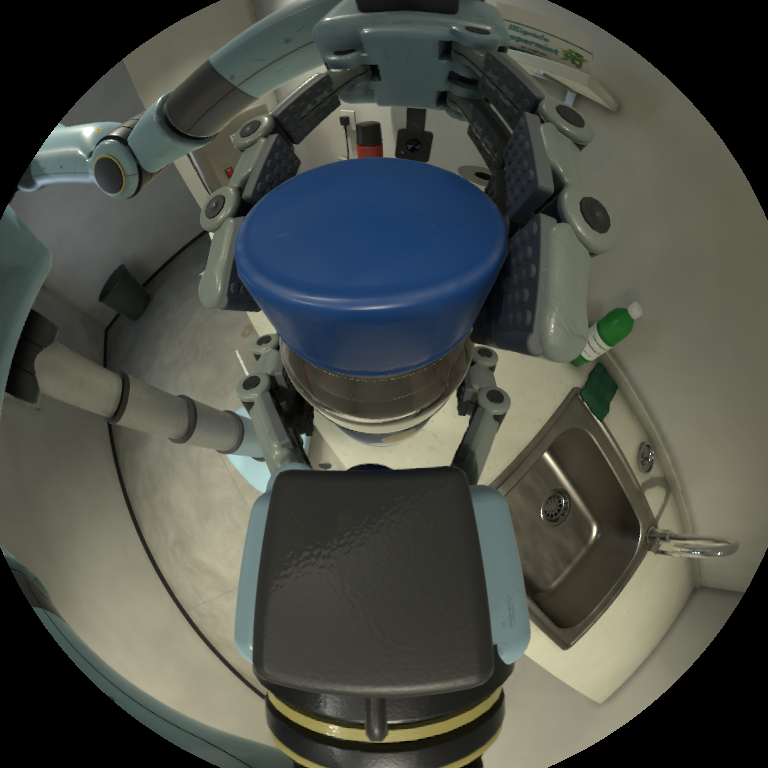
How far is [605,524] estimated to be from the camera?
45.4 cm

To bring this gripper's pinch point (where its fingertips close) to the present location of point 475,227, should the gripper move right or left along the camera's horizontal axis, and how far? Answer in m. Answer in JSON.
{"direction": "right", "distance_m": 0.022}

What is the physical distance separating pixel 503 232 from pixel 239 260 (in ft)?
0.180

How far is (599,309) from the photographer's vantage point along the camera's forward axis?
15.85 inches

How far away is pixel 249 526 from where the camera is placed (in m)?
0.048

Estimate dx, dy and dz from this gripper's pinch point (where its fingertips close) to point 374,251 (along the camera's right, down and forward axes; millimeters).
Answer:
(2, 1, -104)

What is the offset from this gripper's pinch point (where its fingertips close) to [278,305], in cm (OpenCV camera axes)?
(-1.4, 1.1, -10.6)

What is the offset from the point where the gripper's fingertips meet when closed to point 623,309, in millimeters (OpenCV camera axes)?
(435, -110, 148)

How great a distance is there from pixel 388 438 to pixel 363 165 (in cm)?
13.3

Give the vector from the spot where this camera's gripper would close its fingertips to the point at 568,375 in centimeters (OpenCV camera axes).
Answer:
(41.6, 0.5, 31.4)

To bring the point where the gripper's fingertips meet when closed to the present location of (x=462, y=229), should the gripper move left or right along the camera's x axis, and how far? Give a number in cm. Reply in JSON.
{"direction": "right", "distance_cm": 1.9}

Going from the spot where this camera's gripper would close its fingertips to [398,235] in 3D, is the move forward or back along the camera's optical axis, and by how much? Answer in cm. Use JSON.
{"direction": "back", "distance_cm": 10.2}

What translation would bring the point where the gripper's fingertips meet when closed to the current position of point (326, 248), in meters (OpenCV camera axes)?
(-0.007, 0.000, -0.103)

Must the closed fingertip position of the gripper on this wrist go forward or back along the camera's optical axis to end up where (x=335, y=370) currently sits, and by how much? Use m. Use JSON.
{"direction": "back", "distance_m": 0.085}

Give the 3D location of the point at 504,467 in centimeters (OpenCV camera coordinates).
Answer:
(22.1, 15.3, 40.8)

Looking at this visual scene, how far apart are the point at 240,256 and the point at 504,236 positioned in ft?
0.179

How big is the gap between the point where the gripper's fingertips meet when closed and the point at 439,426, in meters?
0.326

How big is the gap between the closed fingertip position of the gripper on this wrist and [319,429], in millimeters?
336

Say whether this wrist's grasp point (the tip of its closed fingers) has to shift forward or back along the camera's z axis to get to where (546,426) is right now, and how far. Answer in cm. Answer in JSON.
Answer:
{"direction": "forward", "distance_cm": 27.6}

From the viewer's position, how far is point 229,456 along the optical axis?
3.438 feet
